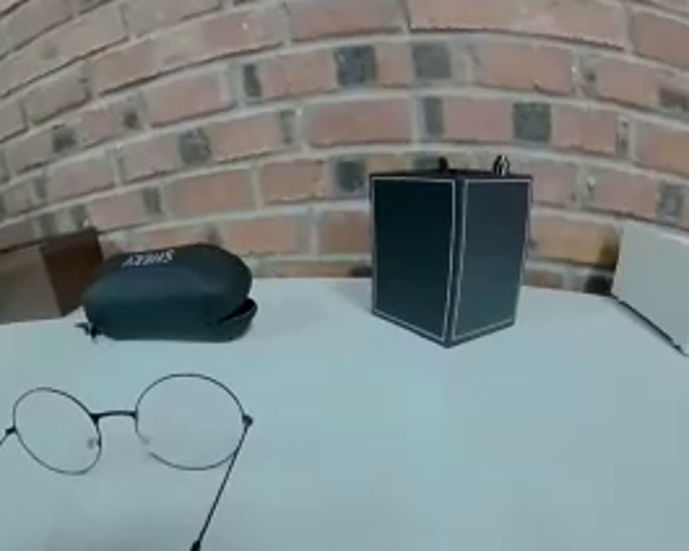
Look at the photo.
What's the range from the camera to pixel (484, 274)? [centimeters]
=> 31.5 cm.
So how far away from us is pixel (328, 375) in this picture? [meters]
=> 0.266 m.
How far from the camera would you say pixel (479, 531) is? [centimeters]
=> 14.7 cm.
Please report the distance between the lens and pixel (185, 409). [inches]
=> 8.7 in.
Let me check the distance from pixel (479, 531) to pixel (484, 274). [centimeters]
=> 19.9 cm.
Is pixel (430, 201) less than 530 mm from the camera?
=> Yep.
